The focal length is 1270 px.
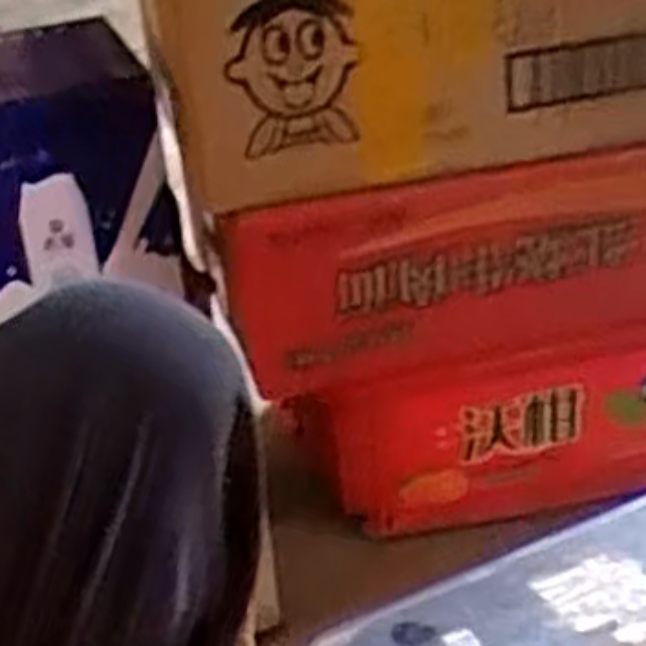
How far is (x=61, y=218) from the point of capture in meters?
0.875

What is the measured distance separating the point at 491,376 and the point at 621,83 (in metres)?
0.226

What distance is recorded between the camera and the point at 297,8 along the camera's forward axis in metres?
0.750

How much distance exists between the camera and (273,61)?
0.779 m

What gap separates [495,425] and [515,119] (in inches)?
9.54

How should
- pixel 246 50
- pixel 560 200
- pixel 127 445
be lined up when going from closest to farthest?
pixel 127 445 < pixel 246 50 < pixel 560 200

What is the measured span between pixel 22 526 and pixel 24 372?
0.053 metres

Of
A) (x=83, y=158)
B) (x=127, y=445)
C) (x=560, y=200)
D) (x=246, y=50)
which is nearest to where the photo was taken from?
(x=127, y=445)

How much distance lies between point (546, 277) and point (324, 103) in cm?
20.3

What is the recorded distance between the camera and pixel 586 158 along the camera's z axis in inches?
33.79

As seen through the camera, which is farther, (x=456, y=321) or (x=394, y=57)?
(x=456, y=321)

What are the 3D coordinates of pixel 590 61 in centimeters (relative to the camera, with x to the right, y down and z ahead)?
(17.3, -16.9, 82.8)

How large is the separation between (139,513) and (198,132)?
47.9 centimetres

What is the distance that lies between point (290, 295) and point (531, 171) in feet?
0.593

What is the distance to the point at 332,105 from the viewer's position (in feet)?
2.673

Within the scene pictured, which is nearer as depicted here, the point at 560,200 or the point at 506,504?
the point at 560,200

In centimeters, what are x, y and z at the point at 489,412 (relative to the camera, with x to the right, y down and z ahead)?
(12.4, 6.7, 95.1)

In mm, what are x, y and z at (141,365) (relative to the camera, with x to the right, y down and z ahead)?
(-61, 14, 429)

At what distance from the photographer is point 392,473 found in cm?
95.8

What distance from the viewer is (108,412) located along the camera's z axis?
42.5 cm

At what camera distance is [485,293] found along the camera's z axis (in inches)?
34.81

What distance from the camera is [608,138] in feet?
2.826

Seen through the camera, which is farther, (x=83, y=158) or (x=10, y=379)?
(x=83, y=158)
